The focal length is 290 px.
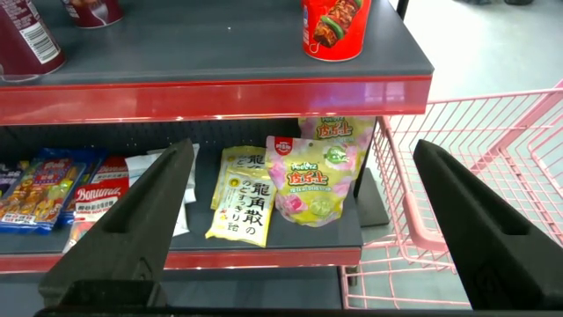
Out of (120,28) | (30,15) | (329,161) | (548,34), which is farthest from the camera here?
(548,34)

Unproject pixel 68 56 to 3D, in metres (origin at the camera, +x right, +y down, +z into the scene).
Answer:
(-0.249, -0.120, 0.339)

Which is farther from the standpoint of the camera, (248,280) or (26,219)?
(248,280)

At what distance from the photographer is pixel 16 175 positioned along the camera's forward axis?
73.9 cm

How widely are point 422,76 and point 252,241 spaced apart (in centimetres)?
45.2

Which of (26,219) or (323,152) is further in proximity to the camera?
(26,219)

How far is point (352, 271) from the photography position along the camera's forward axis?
0.984m

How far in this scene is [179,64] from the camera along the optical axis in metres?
0.314

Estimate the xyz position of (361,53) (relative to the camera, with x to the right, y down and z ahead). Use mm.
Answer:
(89, -115, 315)

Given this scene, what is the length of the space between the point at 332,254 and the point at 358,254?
2.10 inches

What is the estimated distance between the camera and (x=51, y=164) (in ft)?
2.411

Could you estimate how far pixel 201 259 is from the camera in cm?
61.4

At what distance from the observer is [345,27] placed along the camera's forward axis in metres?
0.280

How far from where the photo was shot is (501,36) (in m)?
2.268

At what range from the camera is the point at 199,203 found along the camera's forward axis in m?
0.683

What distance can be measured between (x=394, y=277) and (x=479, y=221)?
1095 mm

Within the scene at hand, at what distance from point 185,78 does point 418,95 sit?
243 mm

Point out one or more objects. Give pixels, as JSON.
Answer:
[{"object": "pink cart", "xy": [493, 176]}]
